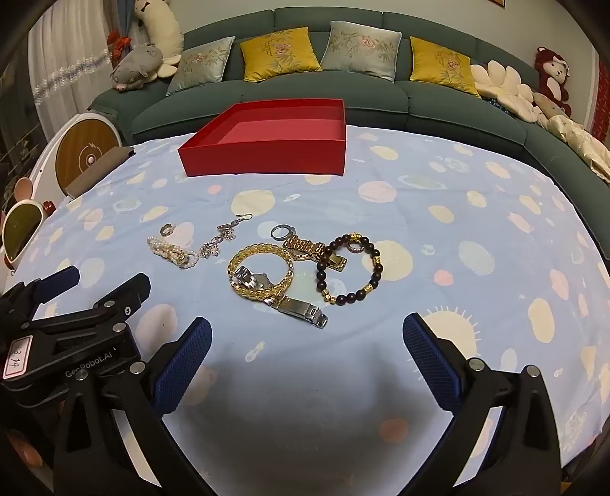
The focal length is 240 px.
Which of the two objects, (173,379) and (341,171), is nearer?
(173,379)

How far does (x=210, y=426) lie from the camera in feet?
0.380

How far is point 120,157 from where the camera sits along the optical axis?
1.405ft

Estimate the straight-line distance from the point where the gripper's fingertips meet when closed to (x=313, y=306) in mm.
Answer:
38

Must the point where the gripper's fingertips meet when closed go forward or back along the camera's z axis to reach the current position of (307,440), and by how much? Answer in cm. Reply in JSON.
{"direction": "back", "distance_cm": 1.8}

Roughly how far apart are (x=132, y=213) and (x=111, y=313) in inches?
10.28

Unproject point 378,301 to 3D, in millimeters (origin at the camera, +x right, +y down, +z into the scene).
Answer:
(58, 43, 178)

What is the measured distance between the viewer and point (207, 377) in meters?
0.141

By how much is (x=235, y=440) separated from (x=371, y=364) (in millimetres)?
108

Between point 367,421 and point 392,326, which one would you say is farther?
point 392,326

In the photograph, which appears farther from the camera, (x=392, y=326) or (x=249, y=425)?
(x=392, y=326)

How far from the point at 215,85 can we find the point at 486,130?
1.356 meters

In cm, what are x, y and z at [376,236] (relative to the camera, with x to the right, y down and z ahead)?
(7.1, -1.1, 22.5)

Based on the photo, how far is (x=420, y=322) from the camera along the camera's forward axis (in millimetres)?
96

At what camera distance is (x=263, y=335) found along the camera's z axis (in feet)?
0.540

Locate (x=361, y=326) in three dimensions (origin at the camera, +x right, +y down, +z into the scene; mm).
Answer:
(42, 59, 166)

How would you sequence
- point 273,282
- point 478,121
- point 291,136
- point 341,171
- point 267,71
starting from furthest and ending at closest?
point 267,71 → point 478,121 → point 291,136 → point 341,171 → point 273,282

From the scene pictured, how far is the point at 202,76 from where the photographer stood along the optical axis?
1012 mm

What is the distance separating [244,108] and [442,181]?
0.429 m

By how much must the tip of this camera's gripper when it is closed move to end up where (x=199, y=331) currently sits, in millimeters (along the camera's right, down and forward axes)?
(-49, 2, -35)

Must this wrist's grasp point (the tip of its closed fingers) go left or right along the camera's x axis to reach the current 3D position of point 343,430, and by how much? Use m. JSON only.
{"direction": "right", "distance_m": 0.023}

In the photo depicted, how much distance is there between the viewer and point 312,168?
29.7cm

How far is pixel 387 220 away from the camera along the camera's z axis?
240 mm

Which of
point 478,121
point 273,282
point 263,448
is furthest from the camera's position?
point 478,121

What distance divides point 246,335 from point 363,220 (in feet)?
0.528

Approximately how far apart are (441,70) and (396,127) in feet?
1.901

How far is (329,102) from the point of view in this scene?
0.422 metres
